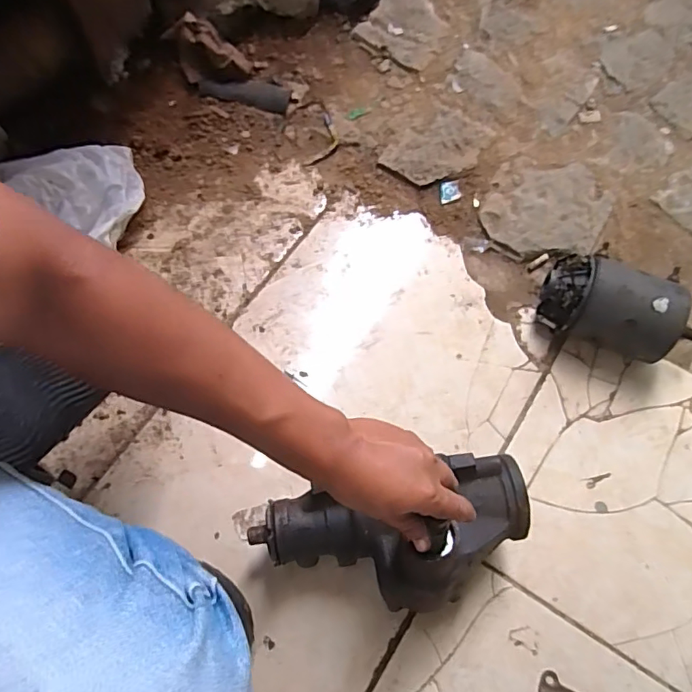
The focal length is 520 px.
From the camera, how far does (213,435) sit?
653mm

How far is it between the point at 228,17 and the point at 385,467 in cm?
74.5

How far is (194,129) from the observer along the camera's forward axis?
0.806m

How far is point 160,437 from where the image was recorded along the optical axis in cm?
65.0

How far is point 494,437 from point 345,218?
38.5 cm

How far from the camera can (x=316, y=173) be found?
815 mm

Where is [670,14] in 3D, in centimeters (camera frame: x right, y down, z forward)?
(56.4, -57.3, 92.0)

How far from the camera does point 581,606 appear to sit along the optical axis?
1.946 ft

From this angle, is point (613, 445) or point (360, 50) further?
point (360, 50)

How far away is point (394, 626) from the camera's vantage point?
581 mm

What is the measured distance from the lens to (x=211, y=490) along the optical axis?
63.3 cm

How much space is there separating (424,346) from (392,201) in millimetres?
237

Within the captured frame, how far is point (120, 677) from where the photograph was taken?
0.673 ft

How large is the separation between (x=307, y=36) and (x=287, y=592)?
2.673 feet

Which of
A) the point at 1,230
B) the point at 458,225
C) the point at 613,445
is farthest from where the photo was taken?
the point at 458,225

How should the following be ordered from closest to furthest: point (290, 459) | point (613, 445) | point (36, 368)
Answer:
point (290, 459) < point (36, 368) < point (613, 445)

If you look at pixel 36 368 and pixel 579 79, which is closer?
pixel 36 368

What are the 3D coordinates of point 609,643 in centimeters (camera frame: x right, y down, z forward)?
(31.2, 35.2, 57.9)

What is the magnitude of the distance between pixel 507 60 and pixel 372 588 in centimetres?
83.5

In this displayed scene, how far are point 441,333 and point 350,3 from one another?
0.567m

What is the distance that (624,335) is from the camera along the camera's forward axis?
0.654m

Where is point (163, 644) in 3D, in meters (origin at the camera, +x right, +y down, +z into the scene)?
(-0.079, 0.131, 0.225)
